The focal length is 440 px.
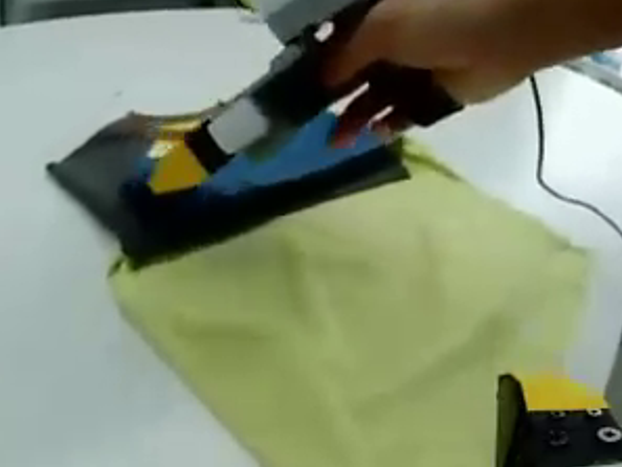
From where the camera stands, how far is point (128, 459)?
170 mm

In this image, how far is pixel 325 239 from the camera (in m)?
0.33

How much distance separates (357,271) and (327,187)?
0.342 ft

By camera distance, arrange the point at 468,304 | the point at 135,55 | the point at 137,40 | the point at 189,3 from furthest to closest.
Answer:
the point at 189,3, the point at 137,40, the point at 135,55, the point at 468,304

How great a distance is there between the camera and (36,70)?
53.8 cm

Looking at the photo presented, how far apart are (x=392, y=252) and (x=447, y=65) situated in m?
0.16

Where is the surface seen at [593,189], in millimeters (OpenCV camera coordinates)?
(403, -48, 536)

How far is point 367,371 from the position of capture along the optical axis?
0.24m

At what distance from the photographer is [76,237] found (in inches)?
10.95

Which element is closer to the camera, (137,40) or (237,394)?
(237,394)

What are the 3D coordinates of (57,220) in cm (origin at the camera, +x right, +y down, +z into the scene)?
(-18.3, -0.6, 28.7)

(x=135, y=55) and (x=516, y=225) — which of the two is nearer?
(x=516, y=225)

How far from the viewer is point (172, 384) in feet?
0.69

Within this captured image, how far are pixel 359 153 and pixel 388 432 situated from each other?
0.29 meters

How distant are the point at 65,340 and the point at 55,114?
32.7 cm

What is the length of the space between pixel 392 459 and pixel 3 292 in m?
0.24

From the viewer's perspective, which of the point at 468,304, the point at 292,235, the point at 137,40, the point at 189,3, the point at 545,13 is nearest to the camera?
the point at 545,13

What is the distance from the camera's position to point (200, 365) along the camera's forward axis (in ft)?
0.73

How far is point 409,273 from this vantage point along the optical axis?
1.051 ft

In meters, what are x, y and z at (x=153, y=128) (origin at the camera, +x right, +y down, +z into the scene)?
(-0.158, -0.105, 0.421)

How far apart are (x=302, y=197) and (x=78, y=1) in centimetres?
256.6

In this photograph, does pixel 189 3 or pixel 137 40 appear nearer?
pixel 137 40

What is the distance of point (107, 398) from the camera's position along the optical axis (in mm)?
191
